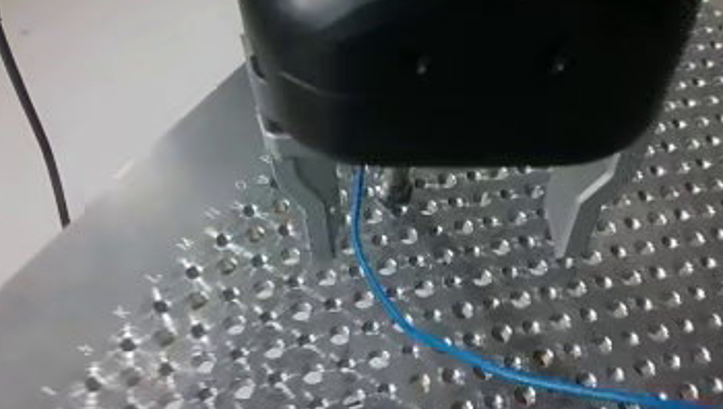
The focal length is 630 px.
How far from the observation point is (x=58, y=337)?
26.8 centimetres

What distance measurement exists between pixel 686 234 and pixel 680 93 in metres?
0.098

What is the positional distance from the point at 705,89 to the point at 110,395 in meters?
0.353

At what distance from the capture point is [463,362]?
268 millimetres

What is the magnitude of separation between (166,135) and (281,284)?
0.104 m

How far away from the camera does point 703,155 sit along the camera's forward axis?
33.7 centimetres

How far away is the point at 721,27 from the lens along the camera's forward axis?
1.307 feet

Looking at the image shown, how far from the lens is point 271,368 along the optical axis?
0.264 meters

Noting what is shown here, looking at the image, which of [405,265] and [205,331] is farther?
[405,265]

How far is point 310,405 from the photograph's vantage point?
256 millimetres

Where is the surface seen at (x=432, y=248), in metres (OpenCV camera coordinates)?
(0.034, 0.021, 0.297)

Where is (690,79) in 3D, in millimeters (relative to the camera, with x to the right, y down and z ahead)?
(197, -75, 369)

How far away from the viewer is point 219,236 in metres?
0.296

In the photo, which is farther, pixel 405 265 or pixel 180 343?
pixel 405 265

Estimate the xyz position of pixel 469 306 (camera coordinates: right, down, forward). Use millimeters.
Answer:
(50, 47, 283)

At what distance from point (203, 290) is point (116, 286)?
3.7cm

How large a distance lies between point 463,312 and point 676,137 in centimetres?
16.7

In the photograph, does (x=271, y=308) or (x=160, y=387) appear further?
(x=271, y=308)

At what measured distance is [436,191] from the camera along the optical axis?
0.316 metres

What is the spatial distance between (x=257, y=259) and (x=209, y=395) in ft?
0.209

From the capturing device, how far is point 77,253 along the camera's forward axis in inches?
11.37
